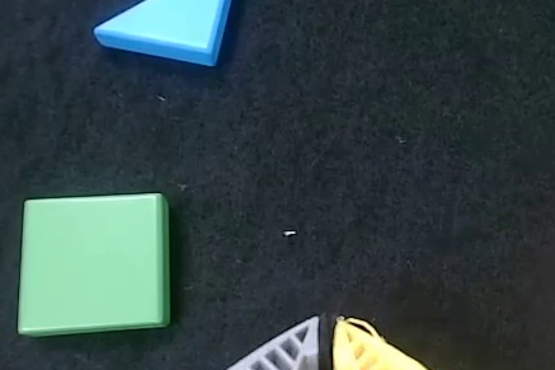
width across the green square at (94, 270): 3.7 cm
the black cloth at (410, 108) range from camera: 17.5 cm
depth reading for the small blue triangle at (179, 24): 16.9 cm
